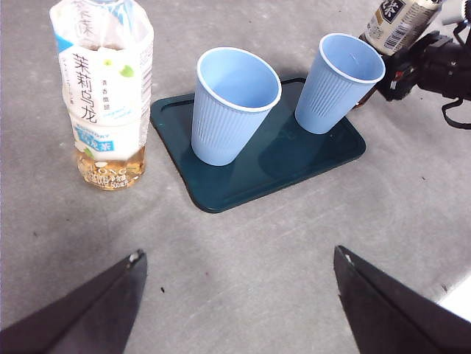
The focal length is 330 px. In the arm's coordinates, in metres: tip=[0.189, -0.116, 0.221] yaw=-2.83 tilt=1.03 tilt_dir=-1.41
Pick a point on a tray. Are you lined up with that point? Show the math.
Tray: pixel (283, 155)
Spot straight below the gripper: below the picture
Offset right in the picture ≈ 0.099 m
Offset up in the picture ≈ 0.228 m
Picture right, in the arm's axes = (cos(yaw), sin(yaw)) = (cos(-2.83), sin(-2.83)) = (-0.952, -0.307)
Picture up, in the arm's axes = (-sin(yaw), cos(yaw)) = (0.307, -0.952)
Move = offset right × picture right + offset up × picture up = 0.099 × (-0.952, -0.307) + 0.228 × (0.307, -0.952) = (-0.024, -0.247) m
Goal = tip + move = (0.189, -0.116) + (-0.024, -0.247) = (0.165, -0.363) m
Length of the move = √((-0.024)² + (-0.247)²) = 0.248 m
Lined up (within 0.02 m)? 0.248 ≥ 0.02, so no
